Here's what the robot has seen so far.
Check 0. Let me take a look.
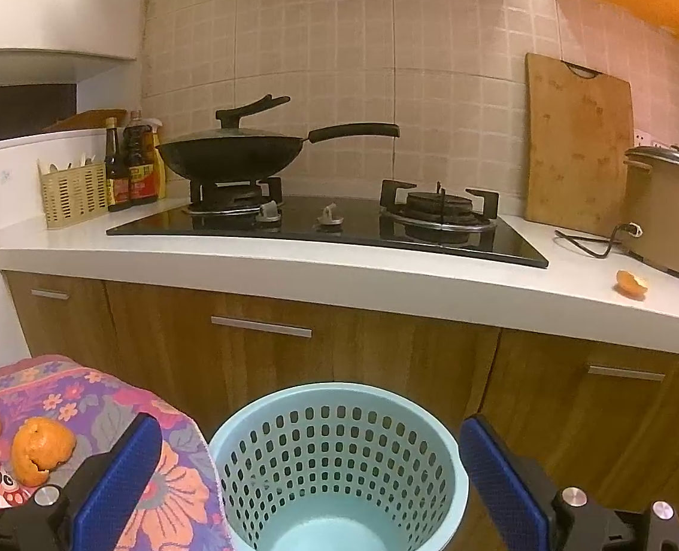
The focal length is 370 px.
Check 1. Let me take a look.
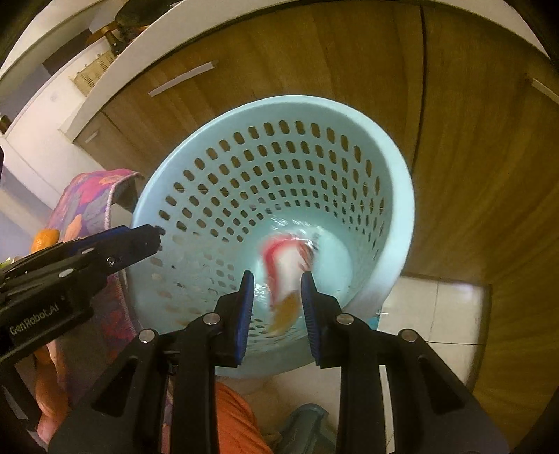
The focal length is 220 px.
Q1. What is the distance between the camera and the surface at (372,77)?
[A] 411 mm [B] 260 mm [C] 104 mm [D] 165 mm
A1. D

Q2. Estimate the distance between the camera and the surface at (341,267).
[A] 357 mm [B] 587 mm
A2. A

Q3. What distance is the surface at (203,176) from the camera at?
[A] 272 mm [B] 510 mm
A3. A

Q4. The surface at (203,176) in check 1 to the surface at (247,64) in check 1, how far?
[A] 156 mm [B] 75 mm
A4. A

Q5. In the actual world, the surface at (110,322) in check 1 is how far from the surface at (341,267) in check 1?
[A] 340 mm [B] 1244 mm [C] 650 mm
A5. A

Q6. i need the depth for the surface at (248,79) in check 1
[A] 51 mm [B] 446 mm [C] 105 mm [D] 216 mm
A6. D

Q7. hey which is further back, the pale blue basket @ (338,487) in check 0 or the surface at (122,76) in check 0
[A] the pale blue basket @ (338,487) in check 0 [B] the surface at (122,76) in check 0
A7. B

